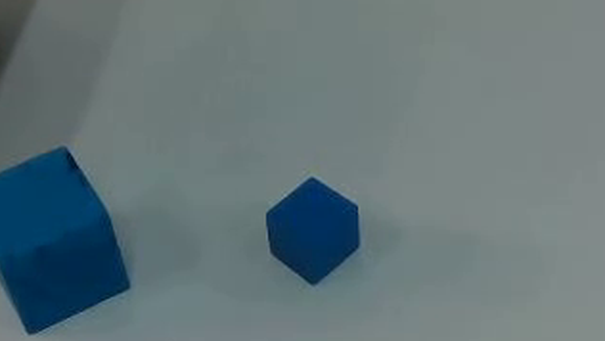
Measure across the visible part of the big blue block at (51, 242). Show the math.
Real size ≈ 6.8 cm
Endpoints: (16, 166), (83, 309)
Size in pixels = √((83 − 16)² + (309 − 166)²) = 158 px
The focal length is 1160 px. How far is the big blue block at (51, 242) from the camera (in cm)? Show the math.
Depth = focal length × real size ÷ size in pixels = 1160 × 6.8 ÷ 158 = 49.9 cm
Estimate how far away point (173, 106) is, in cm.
59.3
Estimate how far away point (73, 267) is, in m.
0.487
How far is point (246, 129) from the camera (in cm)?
57.7
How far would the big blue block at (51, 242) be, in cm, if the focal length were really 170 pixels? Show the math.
Depth = focal length × real size ÷ size in pixels = 170 × 6.8 ÷ 158 = 7.3 cm
